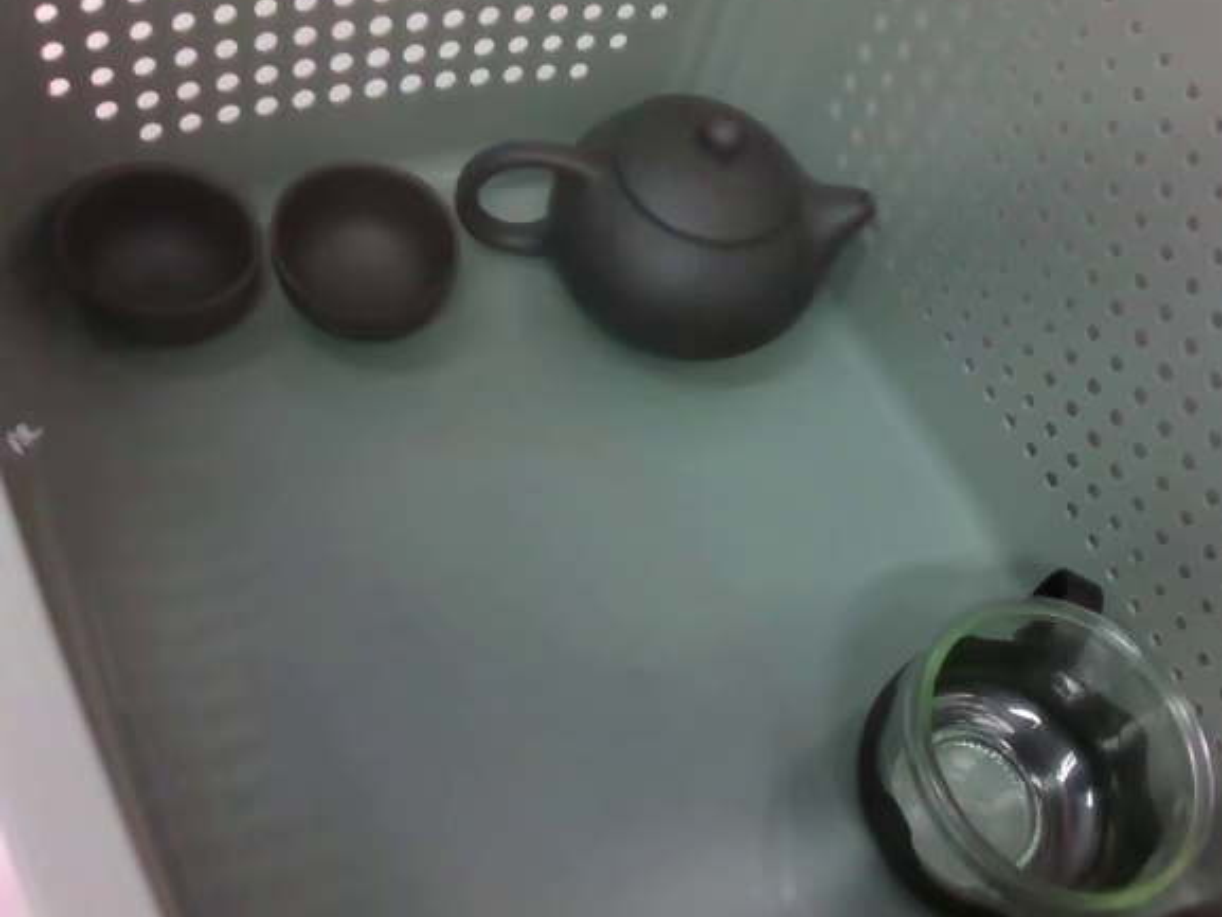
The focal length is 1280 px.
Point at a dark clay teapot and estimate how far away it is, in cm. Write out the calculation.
Position in the image: (689, 234)
Edges: (586, 310), (728, 106)
Apparent size = sqrt((728 - 586)^2 + (310 - 106)^2) = 249 px
Real size: about 6.9 cm
Distance from the camera = focal length * real size / apparent size = 1280 * 6.9 / 249 = 35.5 cm
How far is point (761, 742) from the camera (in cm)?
32.9
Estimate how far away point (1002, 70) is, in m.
0.319
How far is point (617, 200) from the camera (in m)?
0.348
